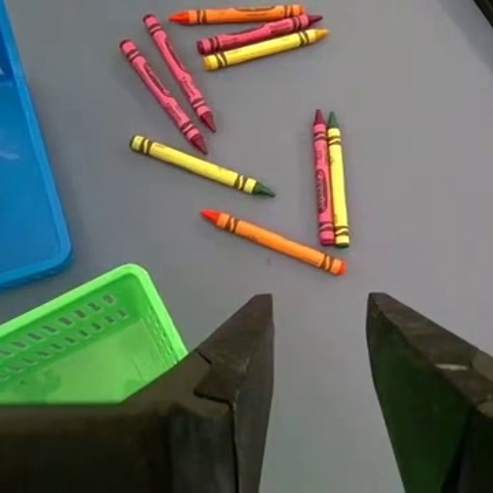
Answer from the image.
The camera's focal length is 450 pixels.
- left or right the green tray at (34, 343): left
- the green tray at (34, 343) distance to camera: 20.3cm
